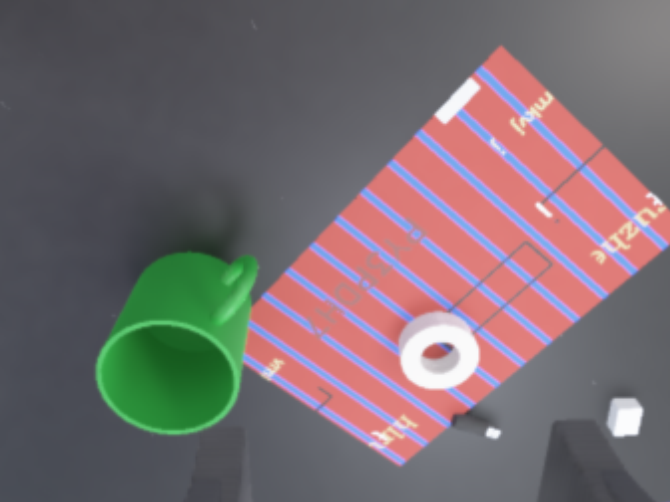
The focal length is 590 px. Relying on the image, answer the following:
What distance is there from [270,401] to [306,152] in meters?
0.22

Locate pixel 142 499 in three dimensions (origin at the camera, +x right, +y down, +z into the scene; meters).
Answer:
(-0.177, 0.228, 0.555)

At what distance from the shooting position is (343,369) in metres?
0.49

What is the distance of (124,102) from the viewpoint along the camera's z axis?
1.265ft

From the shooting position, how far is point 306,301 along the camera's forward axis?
1.520ft

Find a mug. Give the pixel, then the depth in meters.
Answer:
(172,359), 0.462 meters

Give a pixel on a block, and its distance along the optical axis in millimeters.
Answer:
(625, 415), 511 millimeters

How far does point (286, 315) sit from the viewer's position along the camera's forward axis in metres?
0.47

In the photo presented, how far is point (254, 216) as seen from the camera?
0.43 m

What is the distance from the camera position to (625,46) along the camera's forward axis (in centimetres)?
38.3

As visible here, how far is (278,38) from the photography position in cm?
37.1

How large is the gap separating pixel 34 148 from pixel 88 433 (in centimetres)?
25.8

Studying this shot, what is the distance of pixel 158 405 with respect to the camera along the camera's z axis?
0.42 m

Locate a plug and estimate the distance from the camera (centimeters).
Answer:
[473,425], 51.3 centimeters

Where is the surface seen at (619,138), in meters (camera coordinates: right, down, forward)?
(0.197, -0.079, 0.412)
